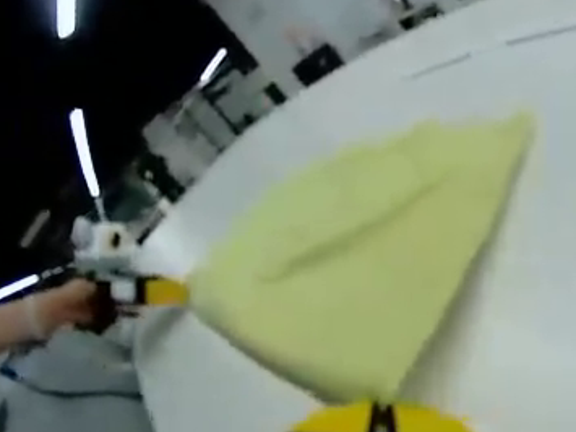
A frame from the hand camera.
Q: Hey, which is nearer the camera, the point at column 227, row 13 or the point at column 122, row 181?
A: the point at column 227, row 13
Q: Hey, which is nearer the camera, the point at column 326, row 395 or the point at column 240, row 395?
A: the point at column 326, row 395
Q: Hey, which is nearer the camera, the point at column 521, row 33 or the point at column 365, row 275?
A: the point at column 365, row 275
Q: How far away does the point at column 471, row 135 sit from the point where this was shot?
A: 21.7 cm
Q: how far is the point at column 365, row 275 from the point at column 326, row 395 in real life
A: 6.8 cm
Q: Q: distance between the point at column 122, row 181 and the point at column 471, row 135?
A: 611.2 cm
